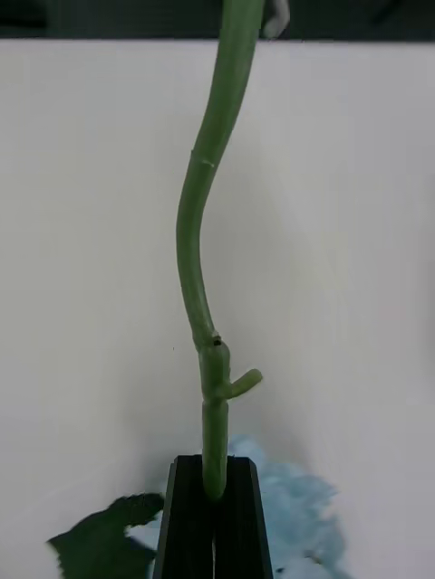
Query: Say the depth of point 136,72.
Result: roughly 28.1 centimetres
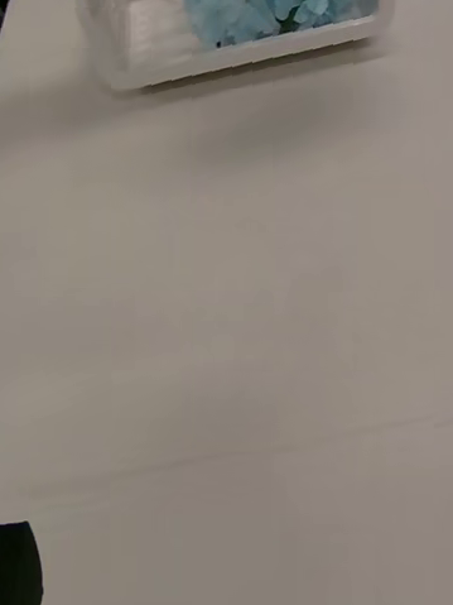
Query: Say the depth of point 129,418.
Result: roughly 41.5 centimetres
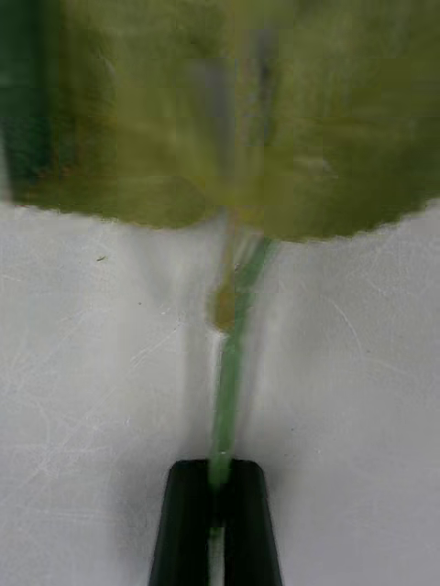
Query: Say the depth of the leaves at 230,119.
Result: roughly 7.2 centimetres
